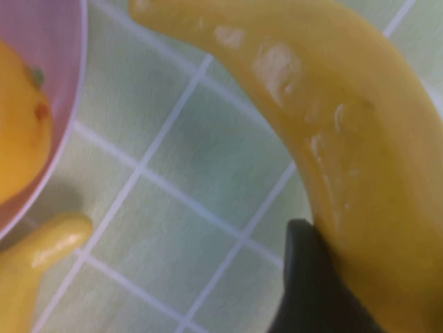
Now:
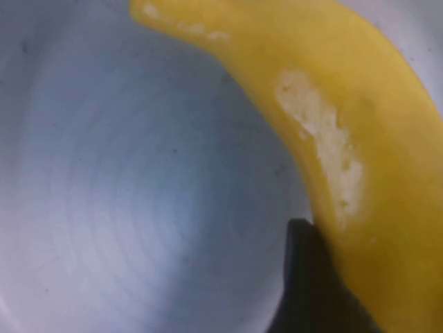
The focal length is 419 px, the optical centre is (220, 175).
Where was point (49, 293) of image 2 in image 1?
out of view
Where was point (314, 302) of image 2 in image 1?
on the gripper
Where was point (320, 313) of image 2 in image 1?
on the gripper
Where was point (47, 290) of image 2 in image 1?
out of view
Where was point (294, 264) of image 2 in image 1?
on the gripper
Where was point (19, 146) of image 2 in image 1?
out of view
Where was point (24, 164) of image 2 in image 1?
out of view
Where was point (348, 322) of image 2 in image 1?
on the gripper
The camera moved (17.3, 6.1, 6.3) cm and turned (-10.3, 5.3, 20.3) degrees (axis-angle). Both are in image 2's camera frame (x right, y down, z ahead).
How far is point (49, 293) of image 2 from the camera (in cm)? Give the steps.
Same point in image 1: out of view, so can't triangulate
Depth by eye ≈ 13.4 cm
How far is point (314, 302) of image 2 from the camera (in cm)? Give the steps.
Same point in image 1: it moves with the camera, so can't triangulate
Depth by eye ≈ 7.5 cm
